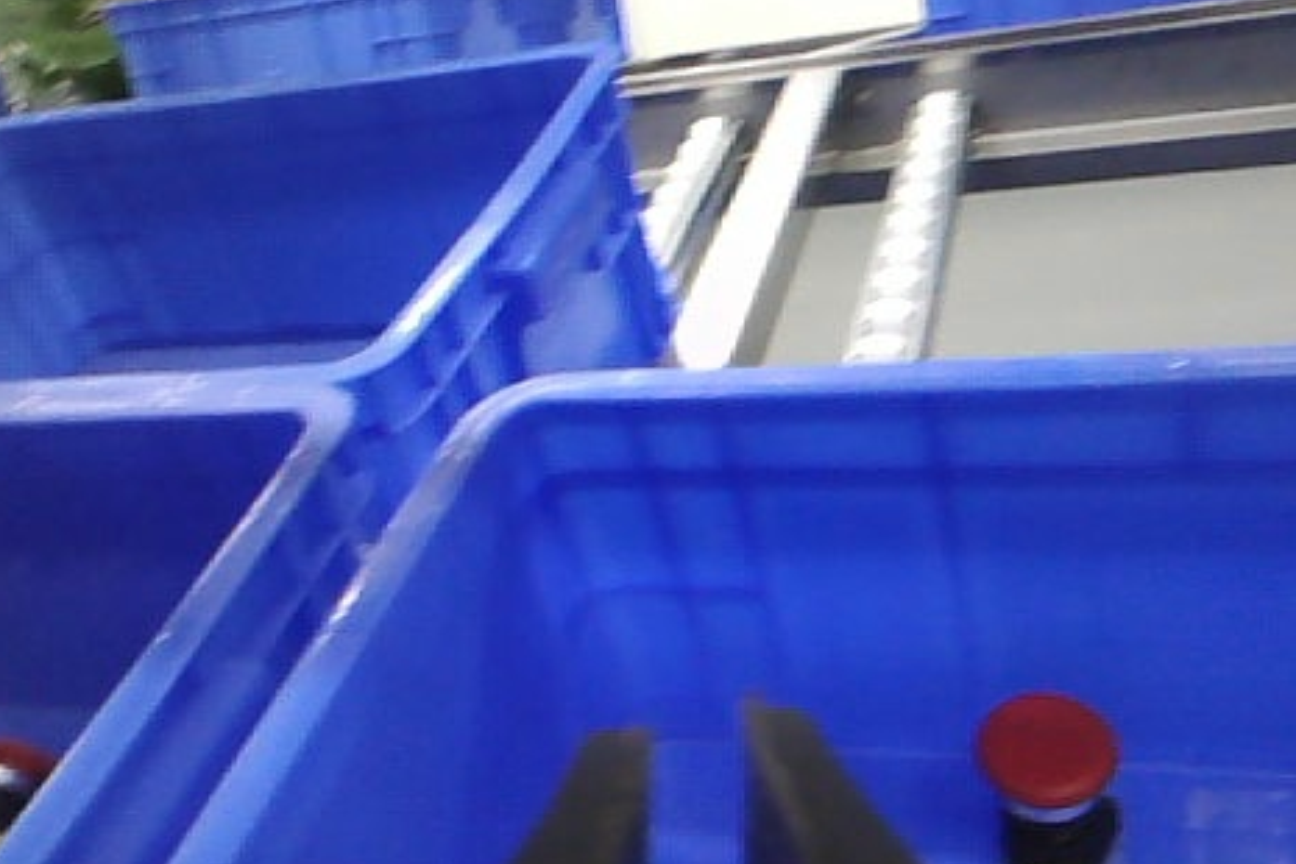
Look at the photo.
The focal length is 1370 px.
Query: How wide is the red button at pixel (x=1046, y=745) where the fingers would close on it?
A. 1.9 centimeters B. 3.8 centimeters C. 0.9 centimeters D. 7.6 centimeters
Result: B
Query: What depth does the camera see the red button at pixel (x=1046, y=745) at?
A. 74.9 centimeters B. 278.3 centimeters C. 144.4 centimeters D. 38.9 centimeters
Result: D
